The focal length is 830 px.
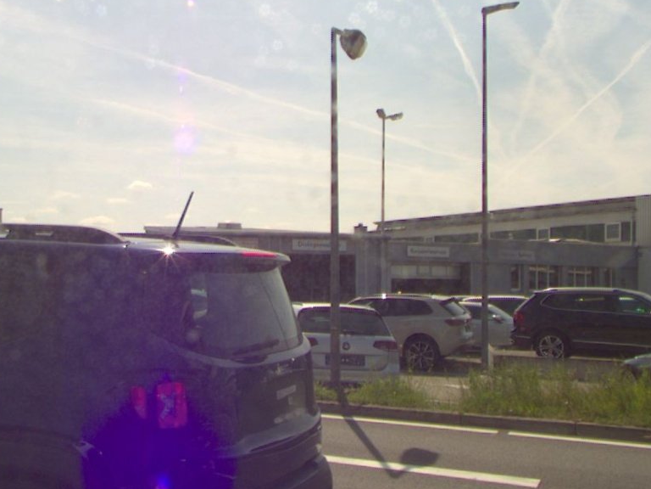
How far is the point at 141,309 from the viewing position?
3.04m

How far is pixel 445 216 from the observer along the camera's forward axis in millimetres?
66366

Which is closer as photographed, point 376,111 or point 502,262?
point 376,111

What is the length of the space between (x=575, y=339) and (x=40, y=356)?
18.3 metres

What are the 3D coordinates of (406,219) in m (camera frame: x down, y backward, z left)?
(-1.90, -69.96, -6.21)

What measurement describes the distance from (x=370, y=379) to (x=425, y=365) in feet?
35.6

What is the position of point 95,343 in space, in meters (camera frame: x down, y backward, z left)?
(0.35, -3.00, 0.86)

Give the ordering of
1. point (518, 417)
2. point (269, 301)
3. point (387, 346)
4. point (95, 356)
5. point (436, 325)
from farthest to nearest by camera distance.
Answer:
point (436, 325), point (387, 346), point (518, 417), point (269, 301), point (95, 356)

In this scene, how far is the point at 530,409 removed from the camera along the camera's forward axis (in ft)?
27.8

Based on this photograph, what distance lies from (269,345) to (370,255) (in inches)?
1478

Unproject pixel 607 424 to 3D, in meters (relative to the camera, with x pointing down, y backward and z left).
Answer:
(1.57, -8.16, -2.49)

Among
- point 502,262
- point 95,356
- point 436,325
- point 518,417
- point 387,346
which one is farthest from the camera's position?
point 502,262

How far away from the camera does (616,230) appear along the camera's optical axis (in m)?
58.9

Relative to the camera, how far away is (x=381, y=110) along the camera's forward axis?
40771 mm

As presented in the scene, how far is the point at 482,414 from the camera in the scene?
27.8ft

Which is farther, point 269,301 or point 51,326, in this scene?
point 269,301

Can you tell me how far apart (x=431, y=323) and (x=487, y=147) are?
13.6ft

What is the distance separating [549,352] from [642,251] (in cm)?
3427

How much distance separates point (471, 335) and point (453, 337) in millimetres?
705

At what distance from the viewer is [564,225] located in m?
56.6

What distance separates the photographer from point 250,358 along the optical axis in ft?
11.0

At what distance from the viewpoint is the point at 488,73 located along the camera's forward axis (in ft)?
67.7

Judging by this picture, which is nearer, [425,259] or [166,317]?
[166,317]
